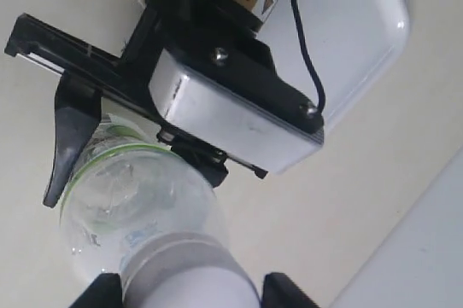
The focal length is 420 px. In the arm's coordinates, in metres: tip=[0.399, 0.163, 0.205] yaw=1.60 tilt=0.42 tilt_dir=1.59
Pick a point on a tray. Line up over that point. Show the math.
Tray: pixel (368, 43)
Where the gripper would land: (63, 133)
Gap right in the image ≈ 0.295 m
Gap up in the image ≈ 0.064 m
Image right, in the arm's axes = (cos(yaw), sin(yaw)) = (cos(1.60), sin(1.60)) = (-0.029, 1.000)
Image up, in the arm's axes = (-sin(yaw), cos(yaw)) = (-1.000, -0.029)
Move = gap right * image right + gap up * image up = 0.295 * (-0.029, 1.000) + 0.064 * (-1.000, -0.029) = (-0.073, 0.293) m
Target = tip + move = (0.399, 0.163) + (-0.073, 0.293) = (0.326, 0.456) m
Length of the move = sqrt((-0.073)^2 + 0.293^2) = 0.302 m
Lined up before moving (within 0.02 m)? 0.302 >= 0.02, so no
